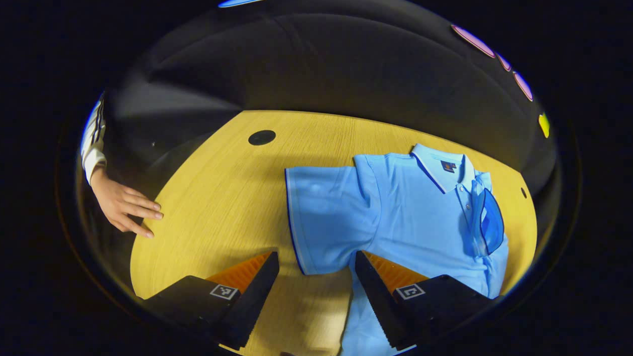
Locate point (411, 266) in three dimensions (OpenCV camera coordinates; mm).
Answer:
(101, 107, 126)

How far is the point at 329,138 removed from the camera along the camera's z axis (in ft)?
0.96

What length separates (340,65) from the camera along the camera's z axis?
0.21 meters

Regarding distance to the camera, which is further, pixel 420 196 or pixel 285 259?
pixel 420 196

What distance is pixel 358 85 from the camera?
245 mm

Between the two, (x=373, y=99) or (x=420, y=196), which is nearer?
(x=420, y=196)

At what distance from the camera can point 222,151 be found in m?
0.28

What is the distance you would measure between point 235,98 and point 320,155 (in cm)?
29.2

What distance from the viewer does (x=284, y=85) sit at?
279mm

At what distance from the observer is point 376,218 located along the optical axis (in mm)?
173

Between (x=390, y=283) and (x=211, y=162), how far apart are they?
32.0 cm

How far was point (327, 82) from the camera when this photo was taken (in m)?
0.25

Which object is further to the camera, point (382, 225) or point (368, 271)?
point (382, 225)

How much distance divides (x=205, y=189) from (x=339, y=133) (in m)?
0.27

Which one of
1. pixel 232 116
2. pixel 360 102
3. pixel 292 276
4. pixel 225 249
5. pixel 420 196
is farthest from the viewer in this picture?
pixel 232 116

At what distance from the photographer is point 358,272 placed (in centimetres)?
12.2

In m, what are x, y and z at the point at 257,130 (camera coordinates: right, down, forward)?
(-0.127, -0.116, 0.319)

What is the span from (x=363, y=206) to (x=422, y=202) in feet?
0.29

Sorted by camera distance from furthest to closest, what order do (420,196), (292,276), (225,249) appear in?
(420,196), (225,249), (292,276)

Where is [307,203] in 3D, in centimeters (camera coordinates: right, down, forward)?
(-1.1, 3.4, 19.0)

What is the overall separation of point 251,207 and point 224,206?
4.3 cm

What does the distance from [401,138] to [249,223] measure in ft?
1.08

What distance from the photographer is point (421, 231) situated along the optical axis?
15.7 centimetres
